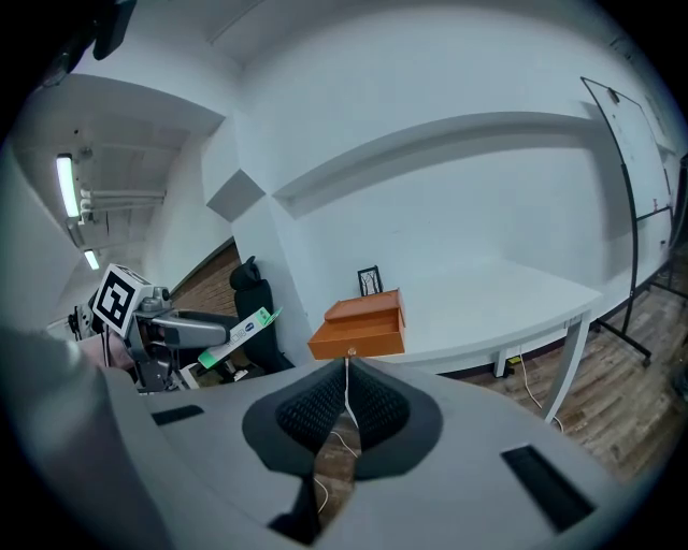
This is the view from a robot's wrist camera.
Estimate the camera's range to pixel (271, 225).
84.2 centimeters
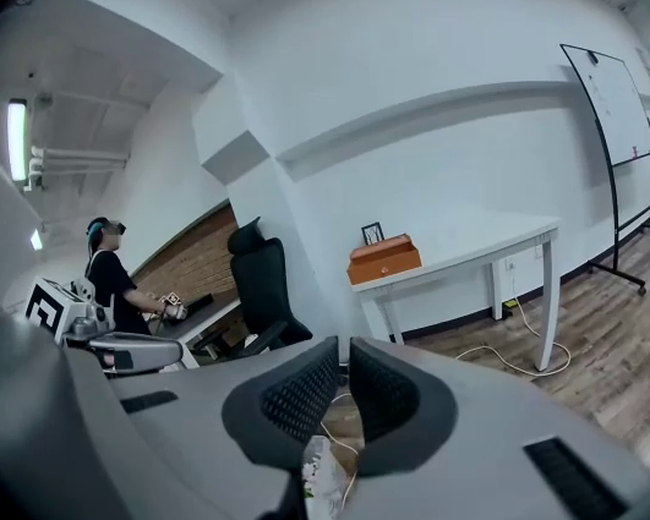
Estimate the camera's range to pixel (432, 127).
90.1 centimeters
